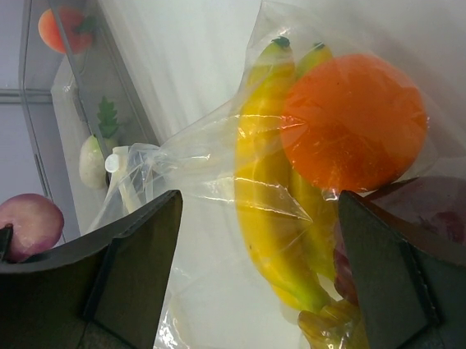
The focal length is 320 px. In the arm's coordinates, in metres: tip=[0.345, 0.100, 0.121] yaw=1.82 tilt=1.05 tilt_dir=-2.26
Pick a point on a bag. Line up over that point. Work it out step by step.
Bag: at (326, 118)
Spot straight below the gripper: (308, 186)
Error right in the image ≈ 0.021 m
Error up in the image ≈ 0.036 m
Image right, in the arm's axes = (cos(yaw), sin(yaw)) = (cos(1.82), sin(1.82)) = (-0.247, 0.969)
Image up, in the arm's axes = (-sin(yaw), cos(yaw)) = (-0.969, -0.247)
Move = error right * image right + error up * image up = 0.021 * (-0.247, 0.969) + 0.036 * (-0.969, -0.247) = (-0.040, 0.011) m
New position = tip + move = (0.345, 0.100) + (-0.040, 0.011) = (0.305, 0.111) m
Length of the move = sqrt((-0.040)^2 + 0.011^2) = 0.041 m
Lined up before the move (within 0.02 m)? 0.041 >= 0.02, so no
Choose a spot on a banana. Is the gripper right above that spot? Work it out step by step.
Banana: at (289, 278)
Spot straight below the gripper: (308, 186)
Error right in the image ≈ -0.019 m
Error up in the image ≈ -0.061 m
Image right, in the arm's axes = (cos(yaw), sin(yaw)) = (cos(1.82), sin(1.82)) = (-0.247, 0.969)
Image up, in the arm's axes = (-sin(yaw), cos(yaw)) = (-0.969, -0.247)
Move = error right * image right + error up * image up = -0.019 * (-0.247, 0.969) + (-0.061) * (-0.969, -0.247) = (0.064, -0.003) m
New position = tip + move = (0.345, 0.100) + (0.064, -0.003) = (0.409, 0.097) m
Length of the move = sqrt(0.064^2 + (-0.003)^2) = 0.064 m
Lined up (within 0.02 m)? 0.064 >= 0.02, so no
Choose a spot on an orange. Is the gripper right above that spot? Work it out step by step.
Orange: at (353, 130)
Spot straight below the gripper: (308, 186)
Error right in the image ≈ 0.031 m
Error up in the image ≈ 0.030 m
Image right, in the arm's axes = (cos(yaw), sin(yaw)) = (cos(1.82), sin(1.82)) = (-0.247, 0.969)
Image up, in the arm's axes = (-sin(yaw), cos(yaw)) = (-0.969, -0.247)
Move = error right * image right + error up * image up = 0.031 * (-0.247, 0.969) + 0.030 * (-0.969, -0.247) = (-0.037, 0.023) m
New position = tip + move = (0.345, 0.100) + (-0.037, 0.023) = (0.308, 0.123) m
Length of the move = sqrt((-0.037)^2 + 0.023^2) = 0.044 m
Lined up (within 0.02 m)? 0.044 >= 0.02, so no
